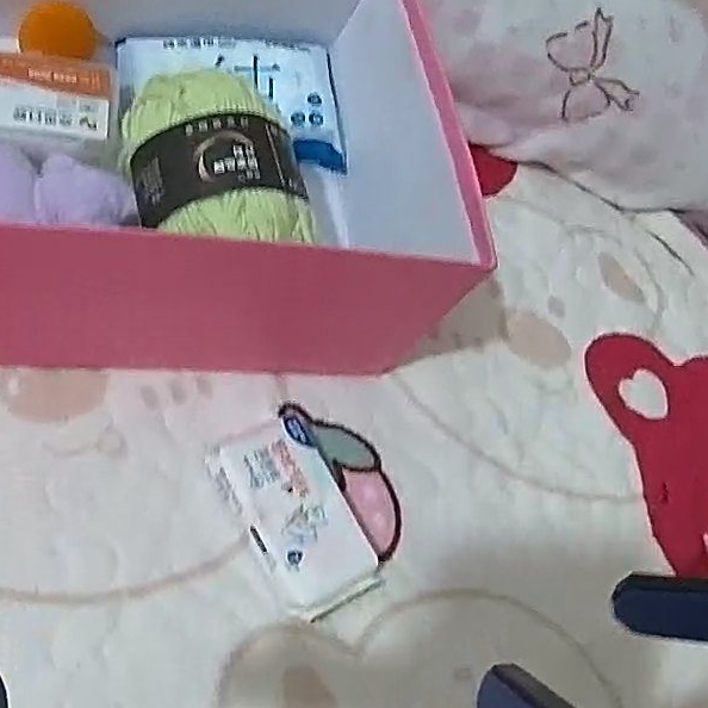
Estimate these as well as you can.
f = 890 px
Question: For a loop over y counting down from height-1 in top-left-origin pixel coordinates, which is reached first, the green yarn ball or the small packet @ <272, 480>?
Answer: the small packet

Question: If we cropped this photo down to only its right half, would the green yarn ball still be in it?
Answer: no

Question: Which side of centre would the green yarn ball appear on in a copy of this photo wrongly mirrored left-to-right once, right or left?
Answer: right

